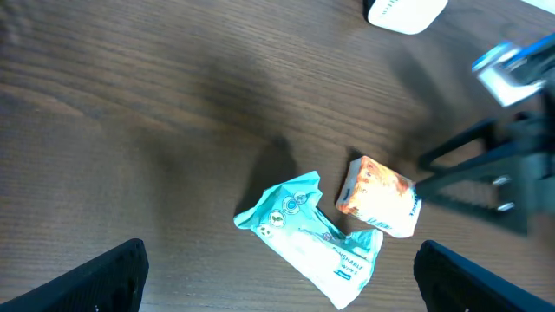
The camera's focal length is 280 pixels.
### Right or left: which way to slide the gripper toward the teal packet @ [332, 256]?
Right.

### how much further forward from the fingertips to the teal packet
~8.6 centimeters.

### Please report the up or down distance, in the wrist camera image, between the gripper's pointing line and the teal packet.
Down by 8.9 centimeters.

